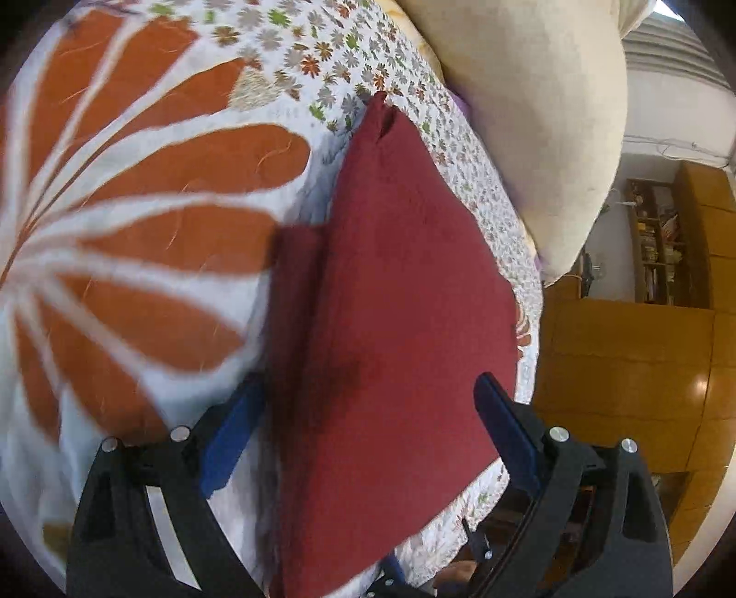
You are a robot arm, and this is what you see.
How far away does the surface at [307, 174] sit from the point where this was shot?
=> Depth: 109 mm.
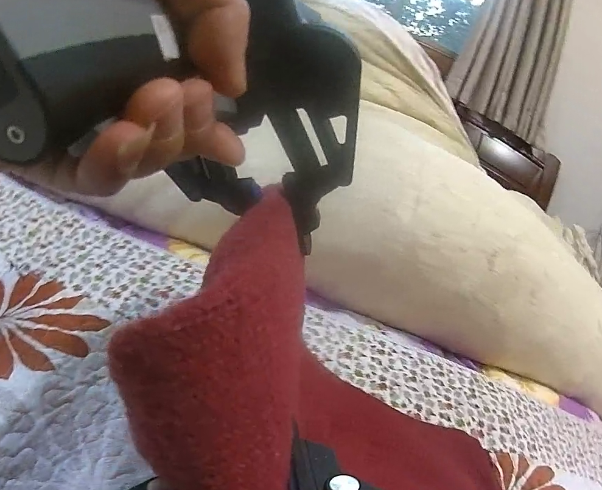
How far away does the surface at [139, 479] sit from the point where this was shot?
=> Depth: 212 mm.
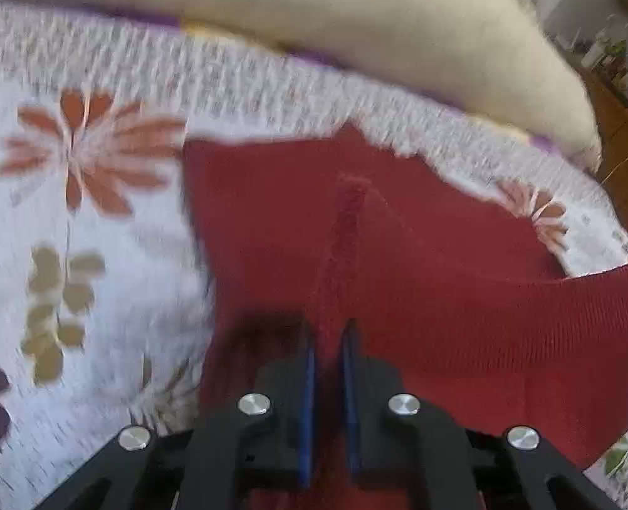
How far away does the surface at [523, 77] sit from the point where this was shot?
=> Depth: 609 mm.
